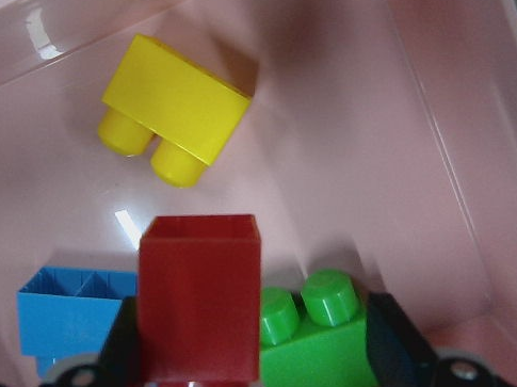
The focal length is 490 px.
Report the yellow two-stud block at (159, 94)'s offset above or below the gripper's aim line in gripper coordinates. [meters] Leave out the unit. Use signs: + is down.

-0.072

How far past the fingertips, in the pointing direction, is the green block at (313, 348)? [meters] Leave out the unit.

0.083

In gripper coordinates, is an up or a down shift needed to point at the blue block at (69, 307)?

down

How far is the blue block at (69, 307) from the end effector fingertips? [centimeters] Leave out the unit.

13.6

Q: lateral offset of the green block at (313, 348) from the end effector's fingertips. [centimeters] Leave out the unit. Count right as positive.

3.5

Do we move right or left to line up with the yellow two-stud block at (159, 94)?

left

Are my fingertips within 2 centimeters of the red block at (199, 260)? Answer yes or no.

No.

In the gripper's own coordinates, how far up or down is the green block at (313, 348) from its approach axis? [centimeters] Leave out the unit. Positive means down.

5.5

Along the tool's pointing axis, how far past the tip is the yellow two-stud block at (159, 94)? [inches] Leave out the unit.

3.3

